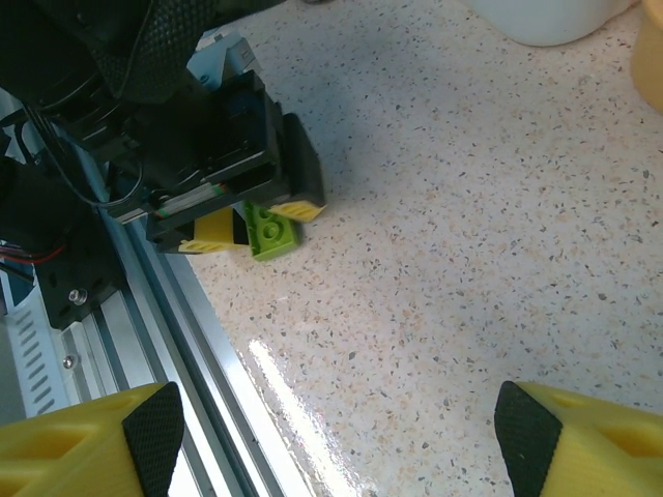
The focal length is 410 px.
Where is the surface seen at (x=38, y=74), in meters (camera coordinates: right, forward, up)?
(-0.099, 0.135, 0.060)

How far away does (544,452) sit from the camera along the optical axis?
0.241 feet

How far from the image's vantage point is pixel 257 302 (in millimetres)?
274

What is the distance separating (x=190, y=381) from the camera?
276mm

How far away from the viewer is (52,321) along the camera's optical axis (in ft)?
1.04

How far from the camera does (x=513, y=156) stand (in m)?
0.25

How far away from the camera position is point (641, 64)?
0.21m

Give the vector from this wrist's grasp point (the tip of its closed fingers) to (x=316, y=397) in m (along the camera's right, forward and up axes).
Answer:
(-0.011, 0.146, -0.051)

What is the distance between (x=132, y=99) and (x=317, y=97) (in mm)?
198

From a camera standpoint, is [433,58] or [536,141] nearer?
[536,141]

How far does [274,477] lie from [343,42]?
319 millimetres

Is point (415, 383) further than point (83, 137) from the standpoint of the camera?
Yes

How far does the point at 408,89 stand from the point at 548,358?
200 mm

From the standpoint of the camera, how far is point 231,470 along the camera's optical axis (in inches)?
9.71

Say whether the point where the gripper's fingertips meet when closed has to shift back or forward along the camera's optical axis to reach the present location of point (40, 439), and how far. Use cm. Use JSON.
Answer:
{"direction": "back", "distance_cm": 2.4}

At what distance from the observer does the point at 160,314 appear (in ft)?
0.99

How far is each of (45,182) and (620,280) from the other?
15.86 inches

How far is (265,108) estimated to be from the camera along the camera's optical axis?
0.19m

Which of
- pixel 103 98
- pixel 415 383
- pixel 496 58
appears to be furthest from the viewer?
pixel 496 58

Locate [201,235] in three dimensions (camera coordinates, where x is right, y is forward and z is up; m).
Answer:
(-0.079, 0.242, 0.010)

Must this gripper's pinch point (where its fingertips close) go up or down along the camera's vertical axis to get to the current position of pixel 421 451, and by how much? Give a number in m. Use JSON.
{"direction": "down", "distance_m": 0.070}

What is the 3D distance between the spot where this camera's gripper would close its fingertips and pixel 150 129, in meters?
0.14

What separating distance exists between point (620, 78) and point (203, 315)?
0.31 meters

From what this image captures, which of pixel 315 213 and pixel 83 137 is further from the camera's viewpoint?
pixel 315 213

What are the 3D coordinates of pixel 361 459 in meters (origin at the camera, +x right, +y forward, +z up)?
(0.015, 0.220, -0.113)

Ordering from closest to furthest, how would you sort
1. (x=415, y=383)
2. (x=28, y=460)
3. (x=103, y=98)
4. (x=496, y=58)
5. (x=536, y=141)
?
(x=28, y=460) → (x=103, y=98) → (x=415, y=383) → (x=536, y=141) → (x=496, y=58)

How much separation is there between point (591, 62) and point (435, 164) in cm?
11.4
